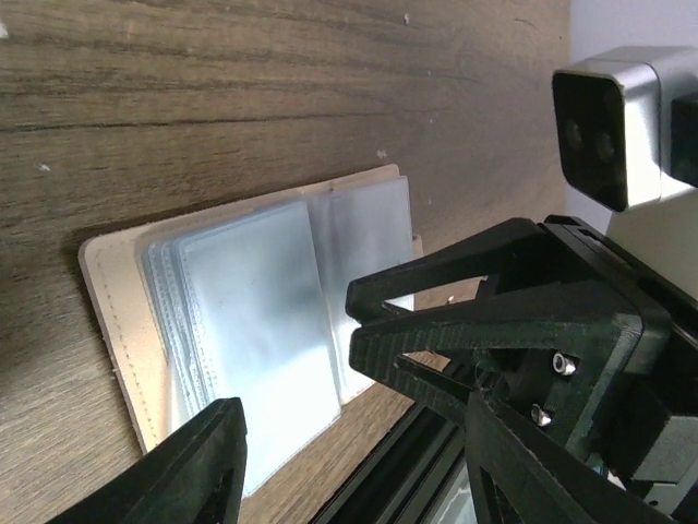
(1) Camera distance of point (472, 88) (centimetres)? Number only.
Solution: 31.1
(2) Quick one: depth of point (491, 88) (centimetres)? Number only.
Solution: 34.0
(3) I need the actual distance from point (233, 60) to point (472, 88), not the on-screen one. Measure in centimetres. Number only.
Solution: 21.9
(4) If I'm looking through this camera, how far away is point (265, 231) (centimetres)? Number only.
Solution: 15.1
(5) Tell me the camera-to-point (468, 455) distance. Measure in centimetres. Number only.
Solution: 9.4
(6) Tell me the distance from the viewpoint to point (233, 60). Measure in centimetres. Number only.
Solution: 14.4
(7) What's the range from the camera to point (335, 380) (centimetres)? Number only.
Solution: 19.1
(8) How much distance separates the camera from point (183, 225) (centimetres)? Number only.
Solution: 13.2
